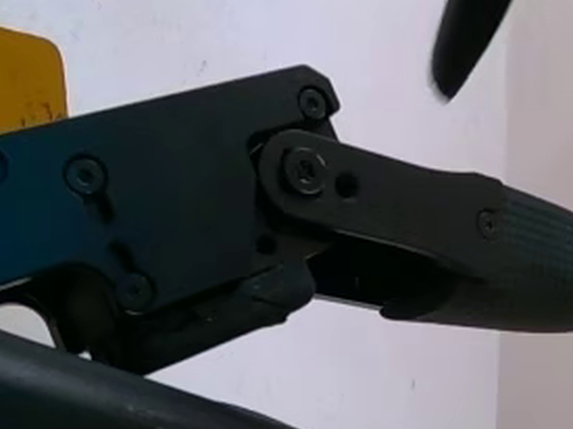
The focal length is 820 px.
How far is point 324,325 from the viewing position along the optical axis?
36.0 cm

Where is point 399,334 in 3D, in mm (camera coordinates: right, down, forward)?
(61, 64, 434)

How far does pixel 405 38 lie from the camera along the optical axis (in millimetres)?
480

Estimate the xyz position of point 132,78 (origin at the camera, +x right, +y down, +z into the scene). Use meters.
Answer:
(-0.048, -0.042, 0.267)

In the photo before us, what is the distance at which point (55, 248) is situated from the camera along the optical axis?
7.6 cm

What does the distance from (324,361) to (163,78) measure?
14.4cm

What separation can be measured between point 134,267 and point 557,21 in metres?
0.690

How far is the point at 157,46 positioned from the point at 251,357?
11.5cm

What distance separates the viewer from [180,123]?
0.280 feet

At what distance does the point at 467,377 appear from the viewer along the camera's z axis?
0.533m

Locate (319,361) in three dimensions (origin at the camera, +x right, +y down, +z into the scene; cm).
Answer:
(1.5, 6.4, 35.2)

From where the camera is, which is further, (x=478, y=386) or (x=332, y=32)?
(x=478, y=386)

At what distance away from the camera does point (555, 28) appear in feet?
2.294

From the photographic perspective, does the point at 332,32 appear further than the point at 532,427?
No

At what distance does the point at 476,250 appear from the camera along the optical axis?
3.81 inches

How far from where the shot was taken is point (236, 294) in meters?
0.086

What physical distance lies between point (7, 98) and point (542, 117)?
581 mm

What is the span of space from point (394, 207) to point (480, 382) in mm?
494

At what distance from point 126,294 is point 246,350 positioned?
231mm

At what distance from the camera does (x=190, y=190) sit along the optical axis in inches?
3.32
